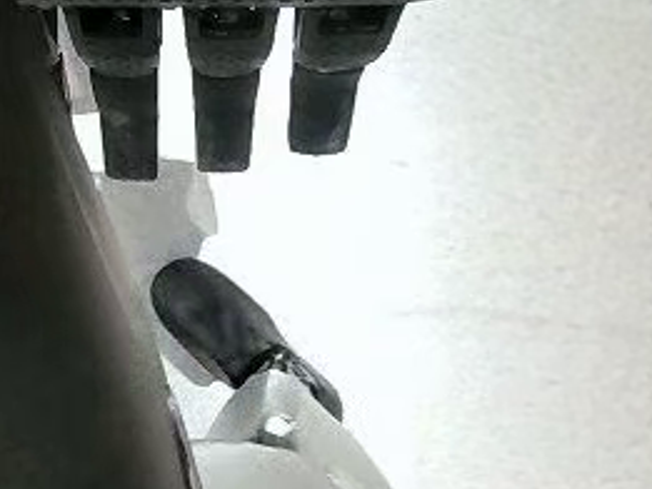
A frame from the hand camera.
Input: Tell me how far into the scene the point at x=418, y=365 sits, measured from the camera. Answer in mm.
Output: 670
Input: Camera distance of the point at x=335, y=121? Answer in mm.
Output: 161
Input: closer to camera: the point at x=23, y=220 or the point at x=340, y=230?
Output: point at x=23, y=220
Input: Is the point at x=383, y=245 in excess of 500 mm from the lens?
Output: Yes.
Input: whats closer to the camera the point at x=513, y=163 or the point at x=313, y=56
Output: point at x=313, y=56
